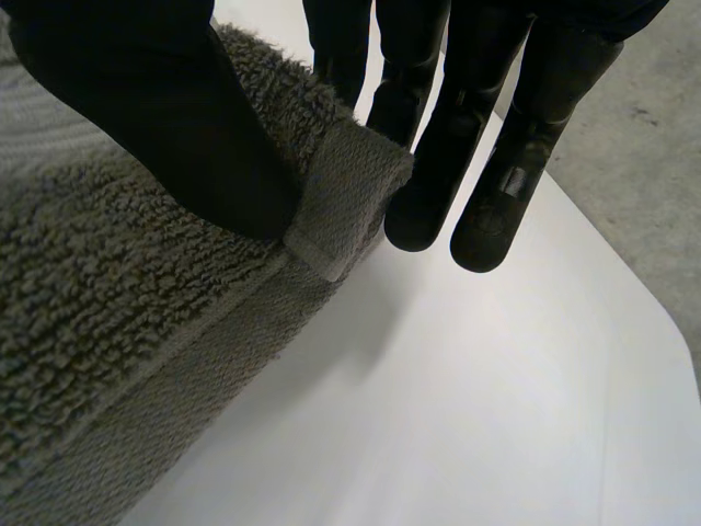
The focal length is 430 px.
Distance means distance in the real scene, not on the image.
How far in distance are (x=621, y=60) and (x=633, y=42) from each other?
0.018m

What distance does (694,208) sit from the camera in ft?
1.500

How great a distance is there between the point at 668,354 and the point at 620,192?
0.184m

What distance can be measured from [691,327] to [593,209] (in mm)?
177

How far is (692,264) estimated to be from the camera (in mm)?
477

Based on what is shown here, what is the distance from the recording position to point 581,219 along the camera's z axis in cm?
49.1

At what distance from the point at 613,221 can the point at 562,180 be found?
7.6 cm

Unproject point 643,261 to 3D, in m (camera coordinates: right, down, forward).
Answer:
(0.347, 0.002, 0.500)

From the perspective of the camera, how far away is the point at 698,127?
0.432 metres

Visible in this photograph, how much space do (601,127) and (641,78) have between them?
0.186ft

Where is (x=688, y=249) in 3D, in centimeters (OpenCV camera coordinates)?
(37.9, -1.1, 47.4)

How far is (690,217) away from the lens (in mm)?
462

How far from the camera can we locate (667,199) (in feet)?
1.533

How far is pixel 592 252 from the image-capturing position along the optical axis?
1.451ft

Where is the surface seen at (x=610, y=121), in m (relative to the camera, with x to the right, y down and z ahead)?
(0.289, -0.151, 0.468)

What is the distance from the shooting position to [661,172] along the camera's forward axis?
18.17 inches

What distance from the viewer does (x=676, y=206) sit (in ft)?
1.527
